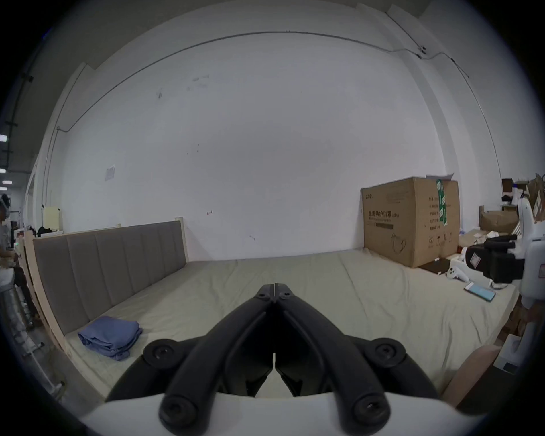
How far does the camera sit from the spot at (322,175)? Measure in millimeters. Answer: It's 1235 millimeters away.
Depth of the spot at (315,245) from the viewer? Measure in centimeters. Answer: It's 125.8 centimeters away.
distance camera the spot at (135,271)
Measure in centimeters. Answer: The spot at (135,271) sits about 63.9 centimeters away.
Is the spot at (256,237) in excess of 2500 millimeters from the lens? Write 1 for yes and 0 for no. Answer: 0
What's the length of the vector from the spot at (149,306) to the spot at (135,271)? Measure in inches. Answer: It comes to 10.4 inches.
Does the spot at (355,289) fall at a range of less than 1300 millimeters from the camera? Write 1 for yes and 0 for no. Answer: 1
